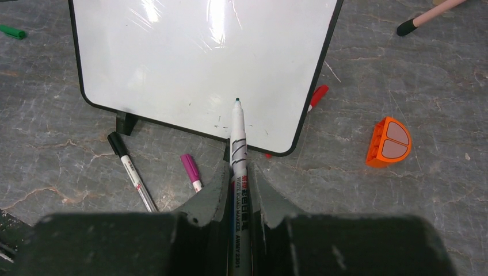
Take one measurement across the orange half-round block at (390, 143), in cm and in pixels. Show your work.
True size ≈ 6.4 cm
Opposite edges: (385, 166), (397, 120)
Size in the image = √((397 − 385)² + (166 − 120)²) = 48 px
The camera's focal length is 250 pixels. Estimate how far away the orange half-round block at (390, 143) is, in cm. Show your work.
Depth = focal length × true size / size in the image = 250 × 6.4 / 48 = 33.3 cm
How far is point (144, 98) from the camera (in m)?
0.322
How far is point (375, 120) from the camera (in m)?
0.360
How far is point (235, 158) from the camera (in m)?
0.141
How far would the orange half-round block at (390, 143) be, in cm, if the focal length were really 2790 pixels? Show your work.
Depth = focal length × true size / size in the image = 2790 × 6.4 / 48 = 372.0 cm
